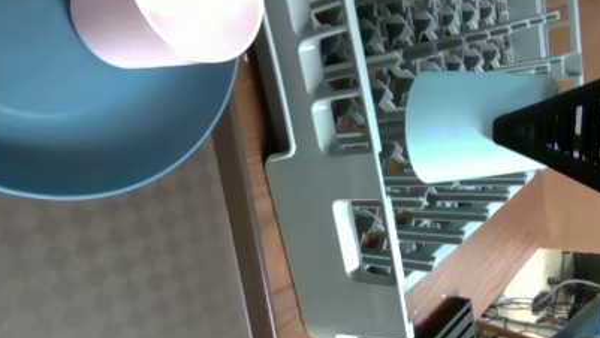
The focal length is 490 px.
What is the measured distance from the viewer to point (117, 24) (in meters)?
0.23

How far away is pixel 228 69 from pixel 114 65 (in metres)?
0.06

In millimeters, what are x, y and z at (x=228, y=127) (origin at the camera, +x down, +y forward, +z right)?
(-28, 335, -49)

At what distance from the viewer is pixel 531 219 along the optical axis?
794mm

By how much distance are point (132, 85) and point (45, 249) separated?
105mm

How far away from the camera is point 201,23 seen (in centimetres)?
23.1

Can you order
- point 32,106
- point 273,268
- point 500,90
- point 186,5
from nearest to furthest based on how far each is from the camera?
point 186,5
point 32,106
point 500,90
point 273,268

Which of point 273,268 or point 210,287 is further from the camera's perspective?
point 273,268

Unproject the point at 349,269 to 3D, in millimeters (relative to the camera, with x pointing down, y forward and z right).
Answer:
(75, 355, 36)

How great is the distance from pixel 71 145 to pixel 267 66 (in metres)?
0.15

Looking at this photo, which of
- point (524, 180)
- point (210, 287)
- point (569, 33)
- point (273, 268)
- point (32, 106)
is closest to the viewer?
point (32, 106)

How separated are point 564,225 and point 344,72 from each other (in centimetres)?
69.1

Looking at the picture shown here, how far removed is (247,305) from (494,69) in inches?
18.89

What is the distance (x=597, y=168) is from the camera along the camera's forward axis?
250mm

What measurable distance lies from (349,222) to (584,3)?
619mm

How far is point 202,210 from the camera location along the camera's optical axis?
1.081 ft

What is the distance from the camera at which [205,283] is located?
329 mm

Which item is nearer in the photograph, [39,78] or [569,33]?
[39,78]

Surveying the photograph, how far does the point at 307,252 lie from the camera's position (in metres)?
0.37

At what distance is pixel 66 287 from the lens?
263 mm

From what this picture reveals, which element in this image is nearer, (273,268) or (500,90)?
(500,90)

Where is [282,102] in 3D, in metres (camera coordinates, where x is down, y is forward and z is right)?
(-0.046, 0.345, -0.013)

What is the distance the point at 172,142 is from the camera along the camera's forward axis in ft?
0.90
